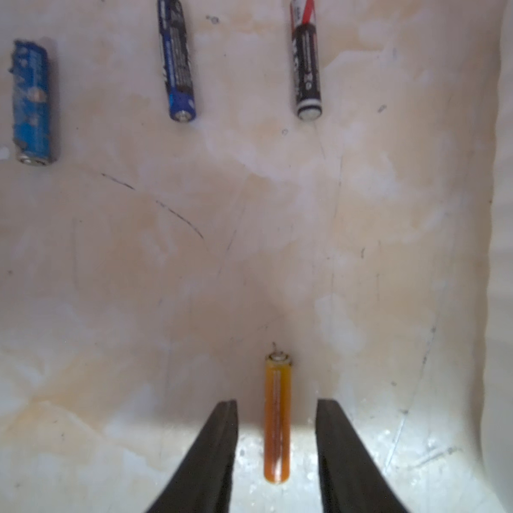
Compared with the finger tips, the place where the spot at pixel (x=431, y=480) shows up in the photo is lower.
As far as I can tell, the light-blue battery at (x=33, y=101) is 4.3 in from the camera.
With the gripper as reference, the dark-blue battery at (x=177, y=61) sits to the left.
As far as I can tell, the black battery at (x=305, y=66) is 4.4 in from the camera.
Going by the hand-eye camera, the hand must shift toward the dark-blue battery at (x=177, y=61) up.
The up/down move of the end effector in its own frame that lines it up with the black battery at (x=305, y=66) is 3.9 in up.
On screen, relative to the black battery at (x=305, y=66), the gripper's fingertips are lower.
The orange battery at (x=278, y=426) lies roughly 0.7 in from the fingertips.
